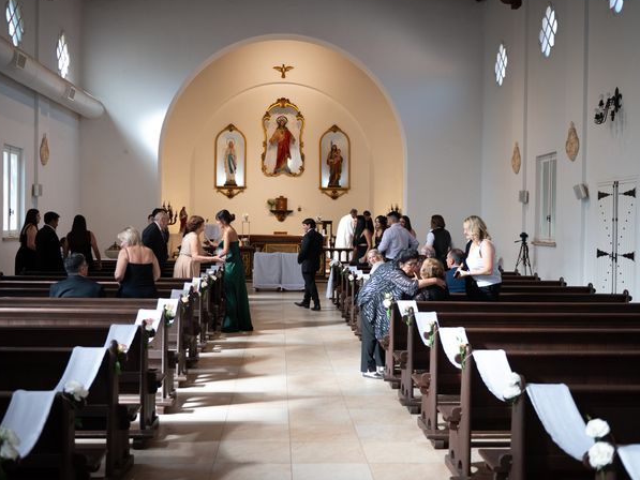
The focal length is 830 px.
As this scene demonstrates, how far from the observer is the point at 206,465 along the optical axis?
18.4 feet

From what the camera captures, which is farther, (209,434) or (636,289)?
(636,289)

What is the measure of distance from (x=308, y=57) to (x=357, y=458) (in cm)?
1834

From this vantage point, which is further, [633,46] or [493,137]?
[493,137]

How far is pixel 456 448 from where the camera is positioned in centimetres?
549

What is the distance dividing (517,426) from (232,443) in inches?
103

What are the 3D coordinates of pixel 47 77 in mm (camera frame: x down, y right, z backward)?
(-2699, -4526, -13806)

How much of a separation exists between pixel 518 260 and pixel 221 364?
24.6 feet

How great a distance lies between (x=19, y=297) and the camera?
28.1 ft

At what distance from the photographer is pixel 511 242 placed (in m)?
15.9

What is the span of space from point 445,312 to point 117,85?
38.5 ft

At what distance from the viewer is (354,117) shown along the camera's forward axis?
78.9 ft

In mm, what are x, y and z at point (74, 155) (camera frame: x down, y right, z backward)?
(-1721, -5021, -16989)

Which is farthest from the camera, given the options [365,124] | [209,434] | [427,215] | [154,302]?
[365,124]

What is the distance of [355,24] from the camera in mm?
17432

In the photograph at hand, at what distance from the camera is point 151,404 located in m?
6.47

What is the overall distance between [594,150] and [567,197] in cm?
119

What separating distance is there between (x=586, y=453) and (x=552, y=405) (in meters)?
0.77

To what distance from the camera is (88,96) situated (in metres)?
16.2

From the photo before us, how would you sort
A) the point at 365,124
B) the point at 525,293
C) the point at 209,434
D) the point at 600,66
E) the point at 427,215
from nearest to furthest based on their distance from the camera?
the point at 209,434, the point at 525,293, the point at 600,66, the point at 427,215, the point at 365,124

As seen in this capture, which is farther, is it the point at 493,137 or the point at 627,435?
the point at 493,137

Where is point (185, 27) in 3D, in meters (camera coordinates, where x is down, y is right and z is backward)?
(-4.42, -2.78, -17.27)

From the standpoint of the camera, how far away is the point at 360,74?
2303 cm
